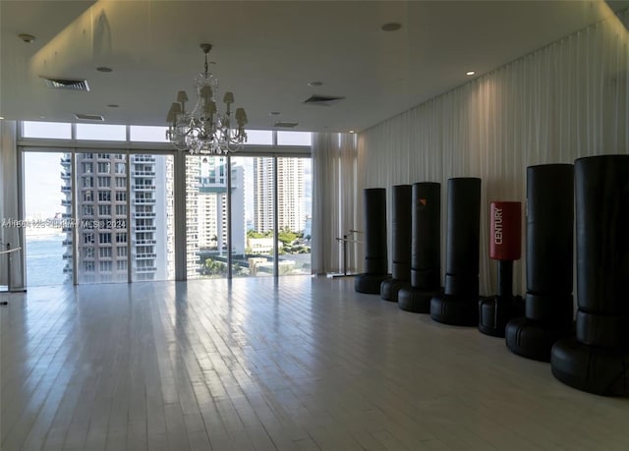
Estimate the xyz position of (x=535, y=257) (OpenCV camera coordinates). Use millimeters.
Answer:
(2184, 321, 4527)

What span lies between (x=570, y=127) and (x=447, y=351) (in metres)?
2.82

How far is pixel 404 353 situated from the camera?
468cm

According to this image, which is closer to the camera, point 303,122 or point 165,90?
point 165,90

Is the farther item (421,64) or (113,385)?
(421,64)

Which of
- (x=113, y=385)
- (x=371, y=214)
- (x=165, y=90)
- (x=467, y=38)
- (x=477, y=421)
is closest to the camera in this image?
(x=477, y=421)

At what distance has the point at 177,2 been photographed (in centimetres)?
407

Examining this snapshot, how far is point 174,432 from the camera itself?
9.75 ft

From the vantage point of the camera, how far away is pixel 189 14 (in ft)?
14.1

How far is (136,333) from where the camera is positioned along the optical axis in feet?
18.1

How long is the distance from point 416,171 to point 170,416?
6229 mm

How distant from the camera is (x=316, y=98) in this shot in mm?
7434

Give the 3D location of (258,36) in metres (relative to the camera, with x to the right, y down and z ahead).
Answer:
(-0.59, -2.00, 4.85)

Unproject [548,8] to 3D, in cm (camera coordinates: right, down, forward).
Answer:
(224, -207, 436)

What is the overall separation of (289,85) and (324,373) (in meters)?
4.27

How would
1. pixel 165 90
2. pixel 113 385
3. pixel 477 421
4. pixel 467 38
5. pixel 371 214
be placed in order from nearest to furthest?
1. pixel 477 421
2. pixel 113 385
3. pixel 467 38
4. pixel 165 90
5. pixel 371 214

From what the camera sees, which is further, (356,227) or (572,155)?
(356,227)

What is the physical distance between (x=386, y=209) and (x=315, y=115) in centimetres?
234

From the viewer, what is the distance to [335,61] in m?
5.64

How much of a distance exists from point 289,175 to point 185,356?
7.18 m

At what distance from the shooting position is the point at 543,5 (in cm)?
430

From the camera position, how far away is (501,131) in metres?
6.12

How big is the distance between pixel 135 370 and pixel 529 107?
17.5 ft
